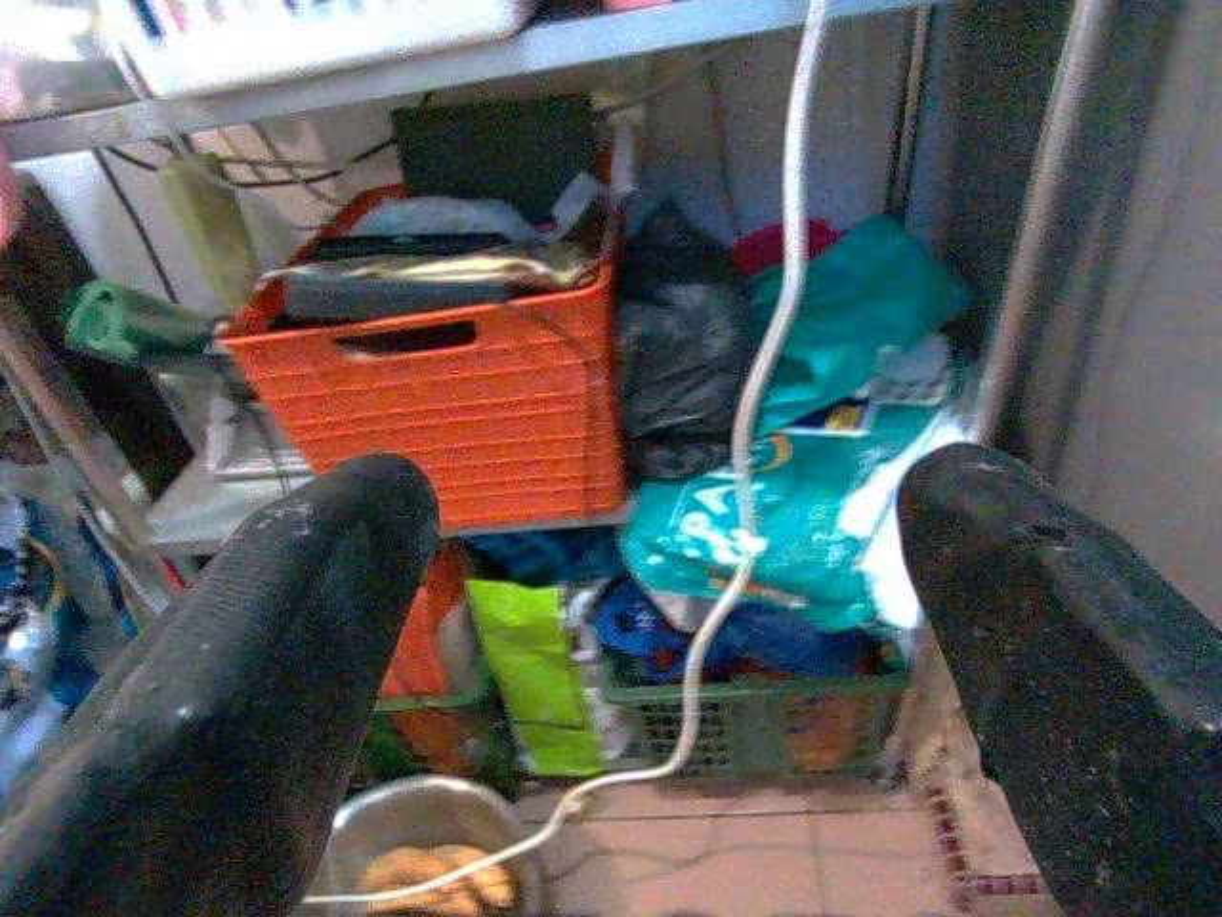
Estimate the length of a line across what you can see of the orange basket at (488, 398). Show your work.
Actual span ≈ 26.4 cm
Edges: (274, 412), (614, 390)
Span in the image = sqrt((614 - 274)^2 + (412 - 390)^2) = 341 px
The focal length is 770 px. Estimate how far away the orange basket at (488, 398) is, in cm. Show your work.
Distance = focal length * actual span / span in the image = 770 * 26.4 / 341 = 59.6 cm
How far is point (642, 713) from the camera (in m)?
0.81
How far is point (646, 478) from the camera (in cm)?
64.1
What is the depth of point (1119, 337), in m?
0.52
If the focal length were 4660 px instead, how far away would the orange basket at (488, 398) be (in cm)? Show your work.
Distance = focal length * actual span / span in the image = 4660 * 26.4 / 341 = 360.8 cm
